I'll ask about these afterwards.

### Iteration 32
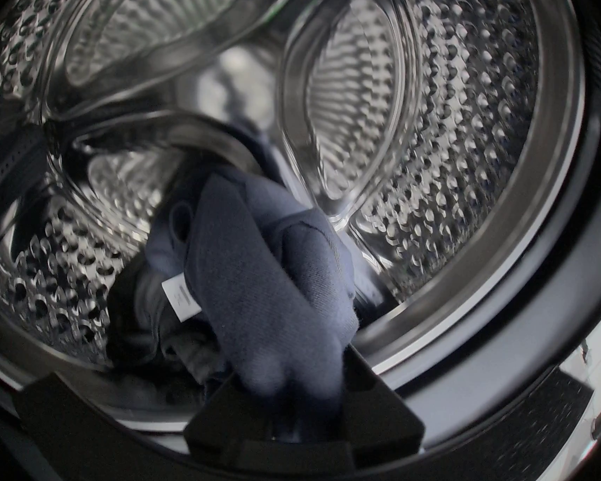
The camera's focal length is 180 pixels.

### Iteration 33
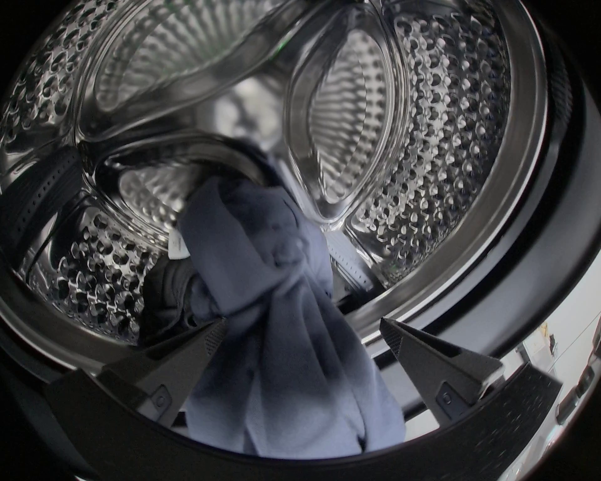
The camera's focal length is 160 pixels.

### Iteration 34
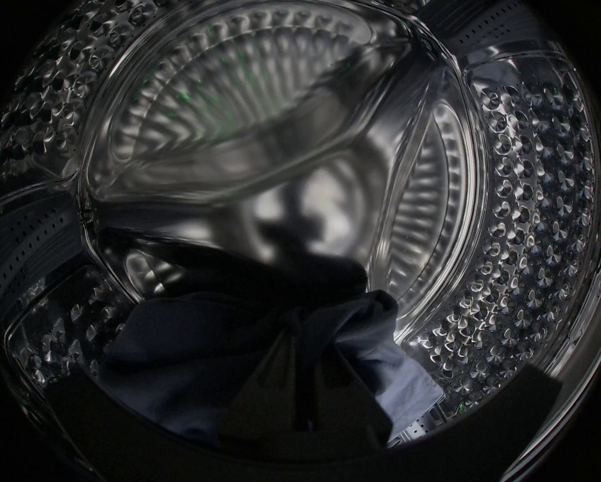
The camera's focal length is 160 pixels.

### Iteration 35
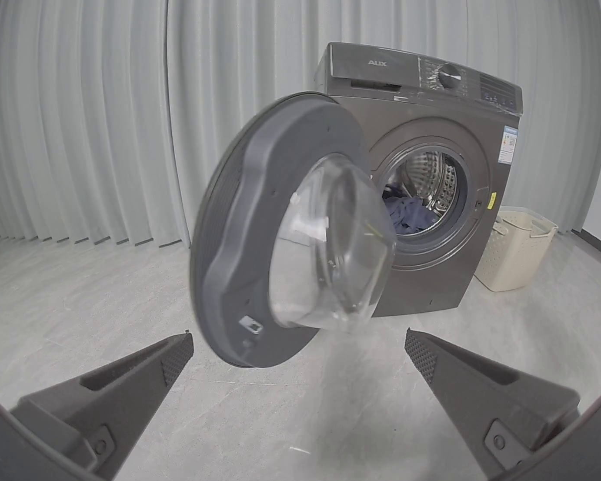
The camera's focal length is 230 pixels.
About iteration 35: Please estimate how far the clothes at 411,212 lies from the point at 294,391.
68 centimeters

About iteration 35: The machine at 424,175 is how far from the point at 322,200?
79 centimeters

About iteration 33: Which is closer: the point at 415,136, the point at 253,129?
The point at 253,129

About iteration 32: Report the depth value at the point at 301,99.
16 centimeters

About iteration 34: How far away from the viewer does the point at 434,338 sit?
17 centimeters

